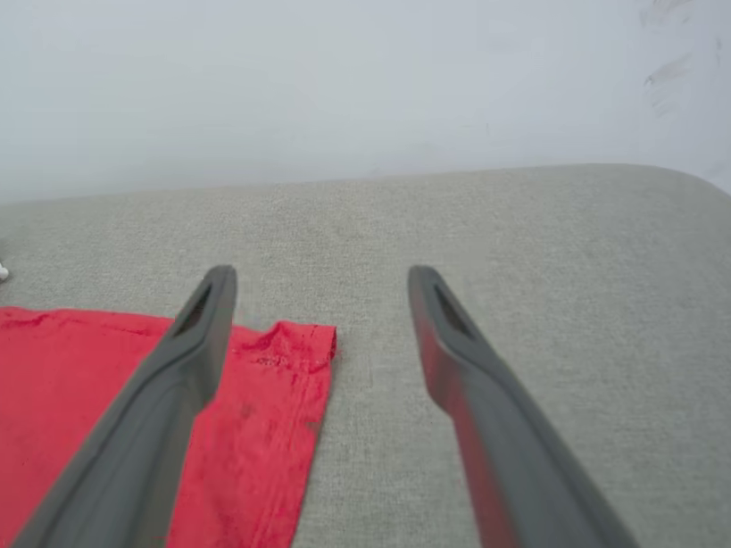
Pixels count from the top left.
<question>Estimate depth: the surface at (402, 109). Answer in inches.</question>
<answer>Approximately 21.9 in.</answer>
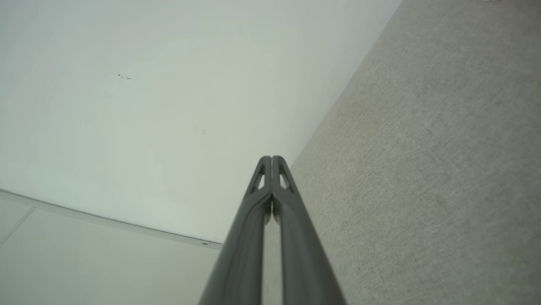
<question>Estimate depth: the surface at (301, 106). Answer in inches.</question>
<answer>Approximately 23.5 in.</answer>
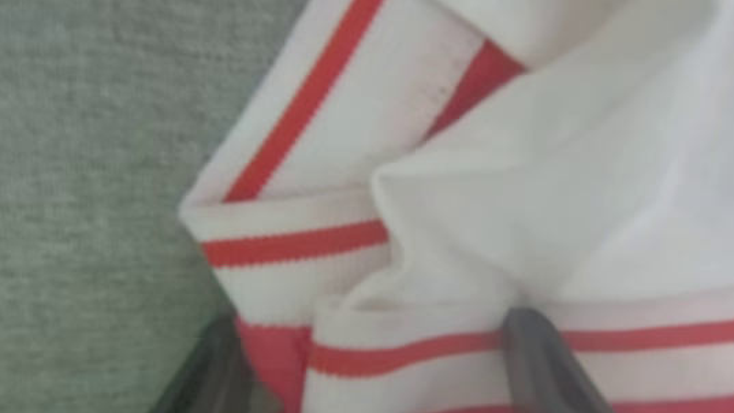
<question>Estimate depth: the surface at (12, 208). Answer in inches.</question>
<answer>Approximately 3.4 in.</answer>
